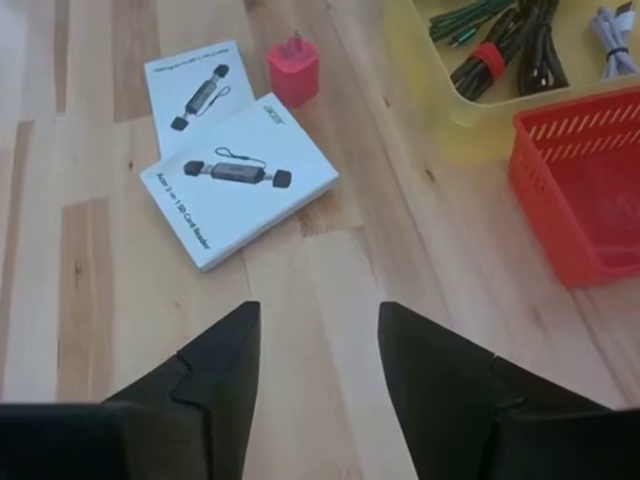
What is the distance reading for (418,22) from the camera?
0.307 meters

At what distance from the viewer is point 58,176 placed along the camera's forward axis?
333mm

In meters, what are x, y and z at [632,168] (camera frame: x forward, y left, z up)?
(0.328, -0.221, 0.051)

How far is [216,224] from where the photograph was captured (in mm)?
289

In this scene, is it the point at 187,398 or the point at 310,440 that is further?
the point at 310,440

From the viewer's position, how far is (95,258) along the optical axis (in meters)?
0.301

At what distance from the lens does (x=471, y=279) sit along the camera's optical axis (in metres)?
0.294

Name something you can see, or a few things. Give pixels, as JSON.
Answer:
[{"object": "red-and-black cable", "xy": [515, 50]}, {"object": "silver cable", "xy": [616, 31]}]

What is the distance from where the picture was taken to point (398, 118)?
356mm

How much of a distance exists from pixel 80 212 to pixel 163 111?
0.103 m

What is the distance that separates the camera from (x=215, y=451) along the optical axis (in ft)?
0.201

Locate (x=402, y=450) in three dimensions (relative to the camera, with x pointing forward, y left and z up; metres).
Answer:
(0.249, -0.046, -0.119)

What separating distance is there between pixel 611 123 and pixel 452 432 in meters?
0.308

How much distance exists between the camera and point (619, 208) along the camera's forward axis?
0.315m

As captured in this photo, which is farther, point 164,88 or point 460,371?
point 164,88

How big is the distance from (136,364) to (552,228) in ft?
0.898

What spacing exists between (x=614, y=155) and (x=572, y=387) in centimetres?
17.3

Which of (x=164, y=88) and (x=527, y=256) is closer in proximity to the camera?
(x=527, y=256)
